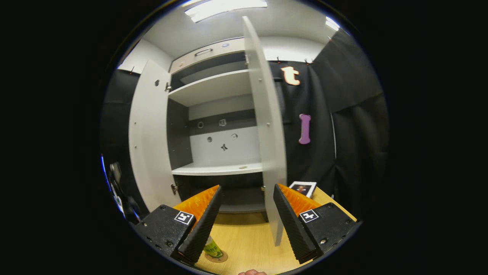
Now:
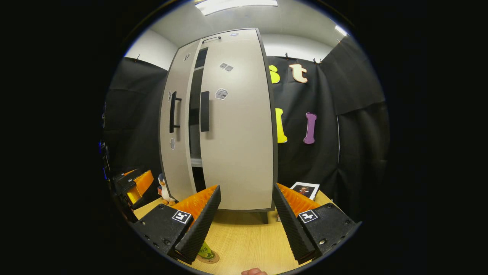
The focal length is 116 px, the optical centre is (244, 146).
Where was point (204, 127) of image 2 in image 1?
moved
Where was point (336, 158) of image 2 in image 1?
[332, 156]
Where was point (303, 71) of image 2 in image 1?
[295, 74]
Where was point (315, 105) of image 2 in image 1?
[309, 106]
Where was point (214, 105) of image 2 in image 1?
moved
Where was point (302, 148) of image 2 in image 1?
[298, 148]
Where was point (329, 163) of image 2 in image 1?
[326, 161]
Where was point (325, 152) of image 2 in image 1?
[321, 151]
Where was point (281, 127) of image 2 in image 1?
hidden
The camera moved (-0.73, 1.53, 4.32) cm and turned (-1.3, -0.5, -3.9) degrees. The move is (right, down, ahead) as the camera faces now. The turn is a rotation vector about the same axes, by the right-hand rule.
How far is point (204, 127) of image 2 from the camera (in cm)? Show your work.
In image 1: it moved, so can't triangulate
Depth by eye ≈ 32.9 cm
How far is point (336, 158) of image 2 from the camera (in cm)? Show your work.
In image 1: (332, 156)
Lens distortion: too large to triangulate
Depth by eye ≈ 77.7 cm
